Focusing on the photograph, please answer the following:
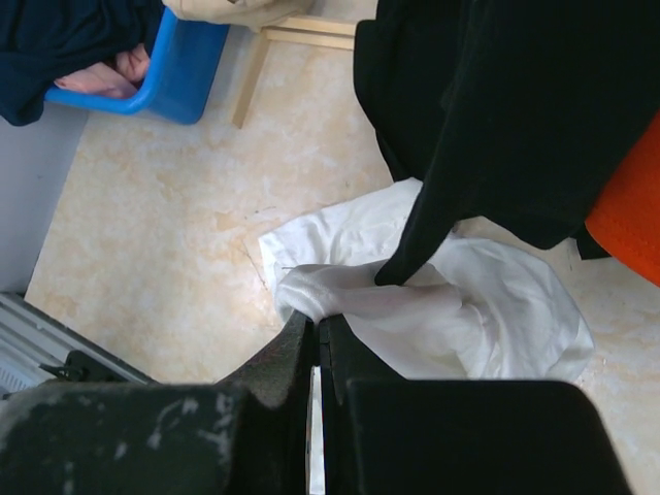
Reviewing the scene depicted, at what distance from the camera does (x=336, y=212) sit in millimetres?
497

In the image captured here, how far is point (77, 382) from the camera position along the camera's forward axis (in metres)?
0.592

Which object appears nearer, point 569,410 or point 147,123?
point 569,410

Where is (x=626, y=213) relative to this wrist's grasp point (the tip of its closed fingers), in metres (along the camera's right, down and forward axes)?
(0.124, -0.035, 0.013)

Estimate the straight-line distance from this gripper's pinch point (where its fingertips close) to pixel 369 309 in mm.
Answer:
32

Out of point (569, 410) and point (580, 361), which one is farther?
point (580, 361)

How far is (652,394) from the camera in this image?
373 mm

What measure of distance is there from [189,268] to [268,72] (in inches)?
11.52

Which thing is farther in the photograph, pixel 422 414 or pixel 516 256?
pixel 516 256

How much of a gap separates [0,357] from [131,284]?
11.63 inches

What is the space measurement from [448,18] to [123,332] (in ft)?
1.923

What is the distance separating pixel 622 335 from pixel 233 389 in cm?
46.1

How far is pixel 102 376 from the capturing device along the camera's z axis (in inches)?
22.99

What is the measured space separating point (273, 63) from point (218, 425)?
0.592m

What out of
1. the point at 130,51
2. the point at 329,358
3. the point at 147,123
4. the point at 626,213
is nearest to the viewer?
the point at 329,358

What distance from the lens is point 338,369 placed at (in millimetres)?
83

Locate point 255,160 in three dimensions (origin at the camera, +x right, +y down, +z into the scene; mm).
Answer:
(-101, -122, 546)

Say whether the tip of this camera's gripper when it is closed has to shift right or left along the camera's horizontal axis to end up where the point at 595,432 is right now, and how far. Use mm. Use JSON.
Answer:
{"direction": "right", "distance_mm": 25}

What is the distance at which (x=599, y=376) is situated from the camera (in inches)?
15.26

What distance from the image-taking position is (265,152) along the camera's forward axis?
0.542 meters

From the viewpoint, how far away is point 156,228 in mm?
590

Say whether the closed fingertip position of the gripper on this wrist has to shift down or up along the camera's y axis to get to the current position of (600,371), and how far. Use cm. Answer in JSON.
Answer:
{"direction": "down", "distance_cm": 9.7}

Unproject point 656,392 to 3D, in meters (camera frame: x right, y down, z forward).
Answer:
(0.304, 0.132, 0.372)

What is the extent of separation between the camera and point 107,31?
0.503m

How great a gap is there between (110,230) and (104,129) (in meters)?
0.170

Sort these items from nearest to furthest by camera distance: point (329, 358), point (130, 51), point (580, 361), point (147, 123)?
point (329, 358)
point (580, 361)
point (130, 51)
point (147, 123)

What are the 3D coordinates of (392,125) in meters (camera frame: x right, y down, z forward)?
(0.072, -0.145, 0.465)
